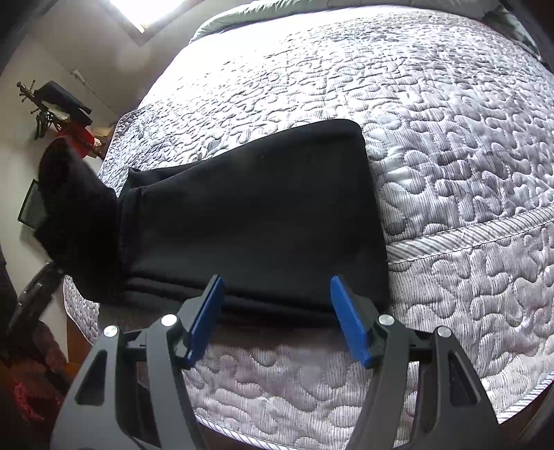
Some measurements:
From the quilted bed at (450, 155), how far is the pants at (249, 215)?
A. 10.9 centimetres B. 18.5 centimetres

B

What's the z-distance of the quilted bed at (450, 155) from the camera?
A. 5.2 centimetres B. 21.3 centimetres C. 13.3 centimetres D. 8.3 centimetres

C

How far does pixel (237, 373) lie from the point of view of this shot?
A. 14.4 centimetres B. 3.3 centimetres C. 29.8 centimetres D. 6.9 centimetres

A

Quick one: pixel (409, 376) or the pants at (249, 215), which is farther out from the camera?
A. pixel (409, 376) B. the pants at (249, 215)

B

